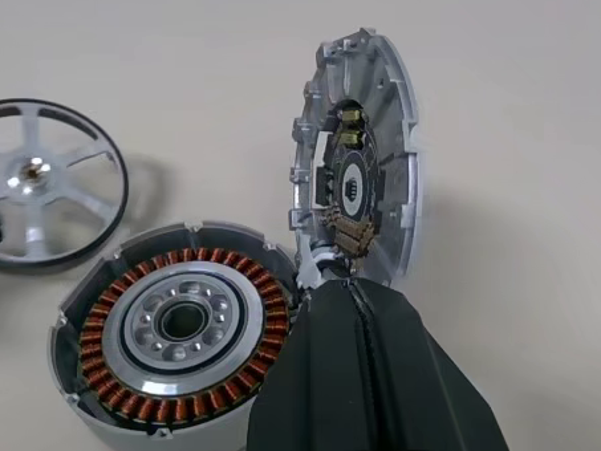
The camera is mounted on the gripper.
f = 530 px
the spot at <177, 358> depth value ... 7.0 in.
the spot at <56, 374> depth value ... 6.5 in.
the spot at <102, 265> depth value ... 8.0 in.
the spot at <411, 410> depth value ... 2.4 in.
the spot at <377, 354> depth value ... 2.7 in.
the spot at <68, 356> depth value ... 7.1 in.
